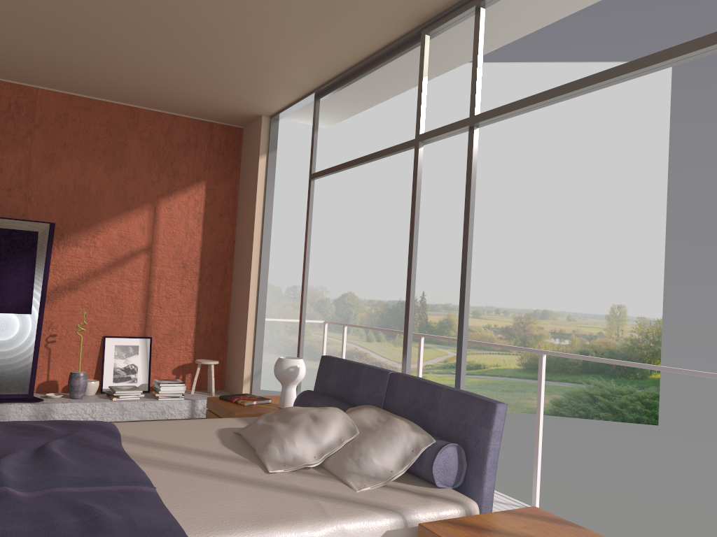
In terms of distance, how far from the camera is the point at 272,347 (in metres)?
23.7

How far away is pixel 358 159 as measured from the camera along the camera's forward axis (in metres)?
4.78

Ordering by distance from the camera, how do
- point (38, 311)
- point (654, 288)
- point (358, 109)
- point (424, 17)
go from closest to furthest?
point (424, 17), point (38, 311), point (358, 109), point (654, 288)

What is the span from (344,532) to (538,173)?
21.7 metres

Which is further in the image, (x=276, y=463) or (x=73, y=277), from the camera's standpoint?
(x=73, y=277)

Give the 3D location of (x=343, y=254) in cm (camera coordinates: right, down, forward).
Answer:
(-57, -54, 2344)

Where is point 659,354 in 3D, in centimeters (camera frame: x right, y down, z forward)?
(1035, 294, 2131)

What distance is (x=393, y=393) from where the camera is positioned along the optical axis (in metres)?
3.25

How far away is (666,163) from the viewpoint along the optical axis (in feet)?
71.0

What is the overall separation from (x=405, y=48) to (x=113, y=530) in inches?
139

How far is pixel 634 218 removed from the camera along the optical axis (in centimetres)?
2173

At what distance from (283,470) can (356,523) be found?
60 cm

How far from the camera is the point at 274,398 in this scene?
4.61 m

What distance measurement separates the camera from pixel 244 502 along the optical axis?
2273mm

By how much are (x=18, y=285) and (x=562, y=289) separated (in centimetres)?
1950

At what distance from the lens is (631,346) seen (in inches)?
846

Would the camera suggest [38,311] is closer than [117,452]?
No

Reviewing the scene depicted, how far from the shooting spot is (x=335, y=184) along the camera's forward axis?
23.7m

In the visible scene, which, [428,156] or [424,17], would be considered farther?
[428,156]

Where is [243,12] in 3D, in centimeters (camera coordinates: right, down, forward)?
(-75, -167, 406)

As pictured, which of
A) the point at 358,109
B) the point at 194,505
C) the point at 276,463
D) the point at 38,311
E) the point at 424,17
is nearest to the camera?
the point at 194,505

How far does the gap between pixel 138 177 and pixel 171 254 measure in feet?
2.78

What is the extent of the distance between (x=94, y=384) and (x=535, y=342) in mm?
18491
